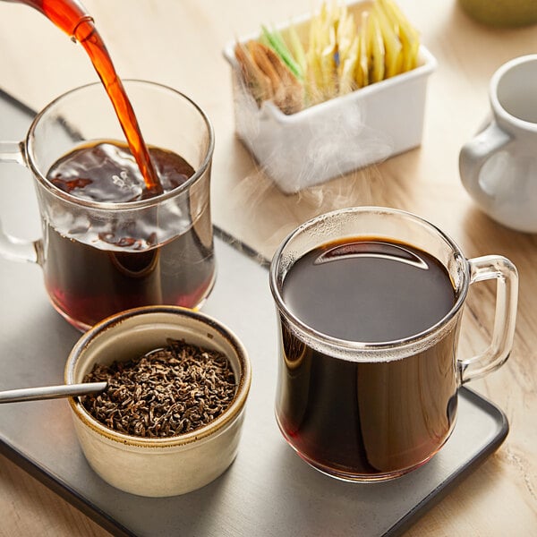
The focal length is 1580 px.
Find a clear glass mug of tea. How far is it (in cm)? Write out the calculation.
Position in the image: (378, 338)
Opposite edges: (351, 478), (402, 212)
Span in the image = sqrt((402 - 351)^2 + (478 - 212)^2) = 271 px
Actual span: about 11.5 cm
Depth = focal length * actual span / span in the image = 1580 * 11.5 / 271 = 67.0 cm
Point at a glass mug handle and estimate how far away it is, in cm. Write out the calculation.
Position in the image: (500, 316)
Opposite edges: (486, 374), (501, 256)
Span in the image = sqrt((501 - 486)^2 + (374 - 256)^2) = 119 px
Actual span: about 5.2 cm
Depth = focal length * actual span / span in the image = 1580 * 5.2 / 119 = 69.0 cm
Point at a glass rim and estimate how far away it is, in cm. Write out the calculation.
Position in the image: (361, 344)
Opposite edges: (269, 281), (466, 292)
Span in the image = sqrt((466 - 269)^2 + (292 - 281)^2) = 197 px
Actual span: about 7.9 cm
Depth = focal length * actual span / span in the image = 1580 * 7.9 / 197 = 63.4 cm
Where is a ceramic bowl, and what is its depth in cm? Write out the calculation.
Position in the image: (157, 453)
Opposite edges: (149, 308), (166, 494)
Span in the image = sqrt((166 - 149)^2 + (494 - 308)^2) = 187 px
Actual span: about 8.2 cm
Depth = focal length * actual span / span in the image = 1580 * 8.2 / 187 = 69.3 cm
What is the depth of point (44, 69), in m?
0.949
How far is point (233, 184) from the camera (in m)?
0.866
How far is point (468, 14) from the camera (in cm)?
97.9
